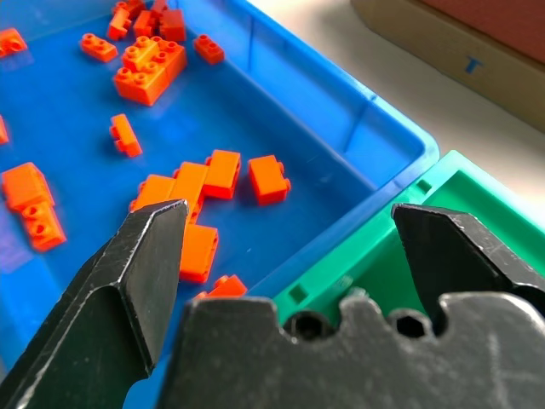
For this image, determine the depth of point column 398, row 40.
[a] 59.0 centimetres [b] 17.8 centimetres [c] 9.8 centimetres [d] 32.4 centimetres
d
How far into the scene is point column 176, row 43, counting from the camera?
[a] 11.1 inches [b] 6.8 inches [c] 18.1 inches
a
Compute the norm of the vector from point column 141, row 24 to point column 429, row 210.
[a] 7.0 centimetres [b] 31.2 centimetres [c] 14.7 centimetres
b
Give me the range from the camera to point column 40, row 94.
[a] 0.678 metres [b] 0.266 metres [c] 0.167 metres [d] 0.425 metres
b
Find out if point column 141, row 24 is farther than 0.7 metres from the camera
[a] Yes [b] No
b
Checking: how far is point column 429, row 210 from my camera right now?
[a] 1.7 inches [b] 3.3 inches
b
